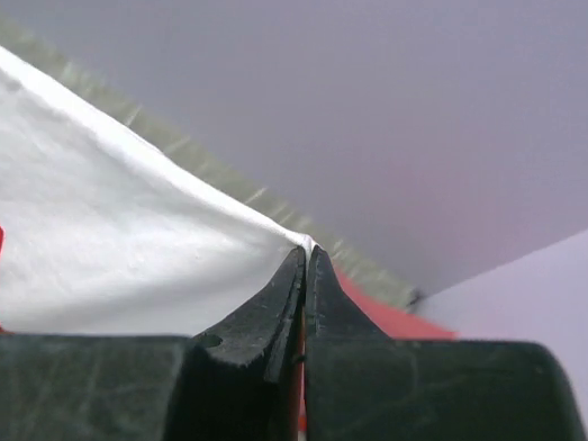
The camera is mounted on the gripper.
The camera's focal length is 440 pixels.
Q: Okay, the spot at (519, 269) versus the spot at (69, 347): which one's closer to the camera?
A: The spot at (69, 347).
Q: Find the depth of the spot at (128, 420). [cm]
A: 3 centimetres.
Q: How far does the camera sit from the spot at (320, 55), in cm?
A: 53 centimetres.
